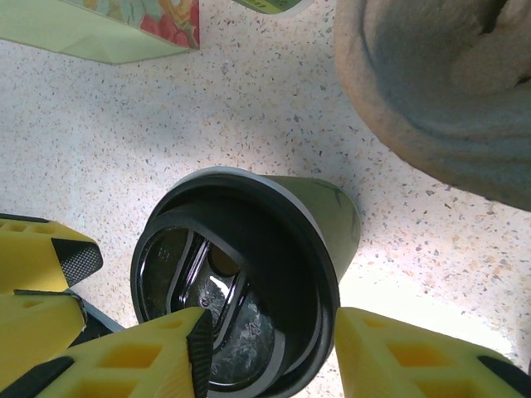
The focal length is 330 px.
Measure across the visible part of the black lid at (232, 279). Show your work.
Physical size ~ 9.0 cm
Edges: (161, 201), (316, 371)
Apparent size = sqrt((316 - 161)**2 + (371 - 201)**2) = 230 px
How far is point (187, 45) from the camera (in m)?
0.246
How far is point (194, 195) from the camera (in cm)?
13.3
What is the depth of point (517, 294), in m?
0.174
